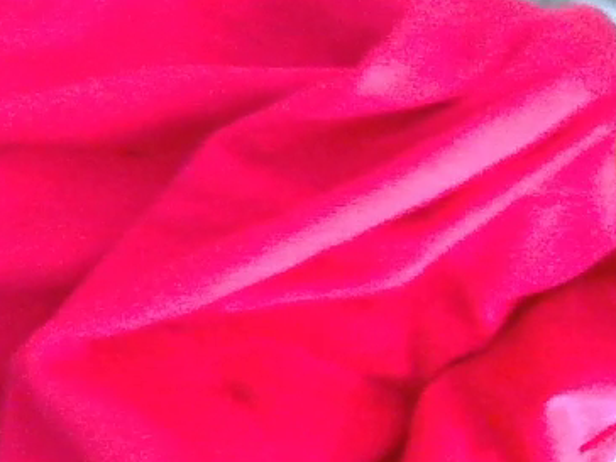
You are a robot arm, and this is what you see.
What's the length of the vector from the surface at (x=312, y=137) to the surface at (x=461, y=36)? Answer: My estimate is 3.9cm.
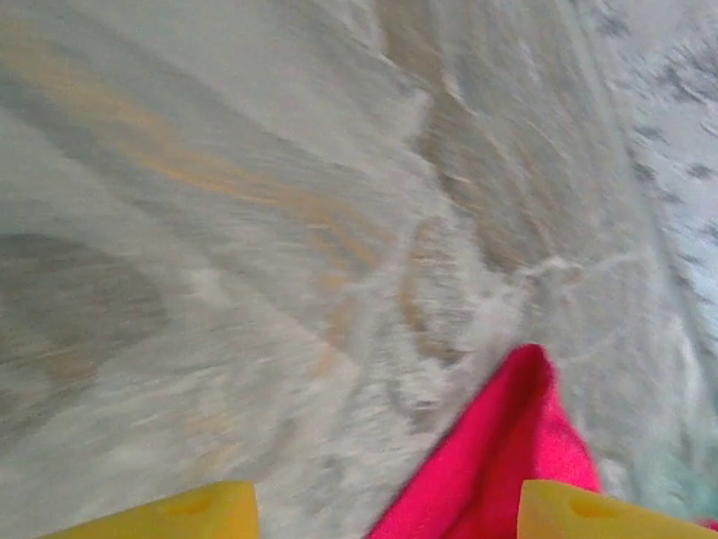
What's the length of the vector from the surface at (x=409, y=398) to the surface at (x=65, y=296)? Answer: My estimate is 10.6cm.
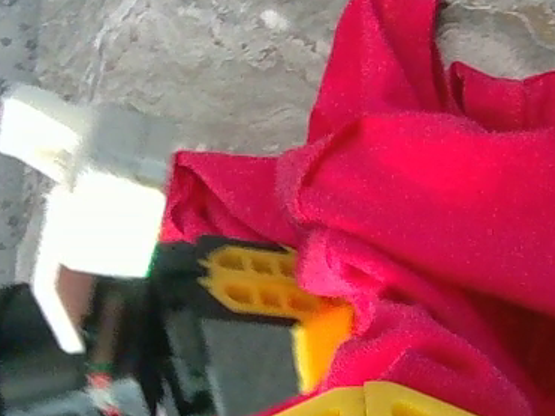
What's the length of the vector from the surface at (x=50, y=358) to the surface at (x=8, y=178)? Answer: My estimate is 63.9cm.
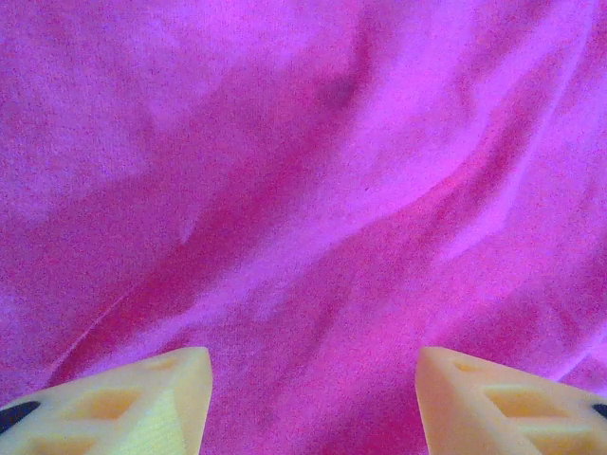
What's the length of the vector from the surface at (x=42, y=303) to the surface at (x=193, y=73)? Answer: My estimate is 7.3cm.
